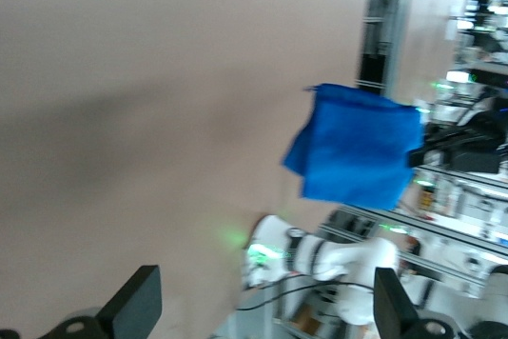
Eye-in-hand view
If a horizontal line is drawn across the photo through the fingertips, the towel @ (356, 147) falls above it.
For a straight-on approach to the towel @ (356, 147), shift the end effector 9.4 cm to the right and 3.9 cm up.
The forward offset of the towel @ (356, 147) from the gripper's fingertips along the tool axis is 31.1 cm.
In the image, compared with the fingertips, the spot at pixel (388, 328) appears lower.
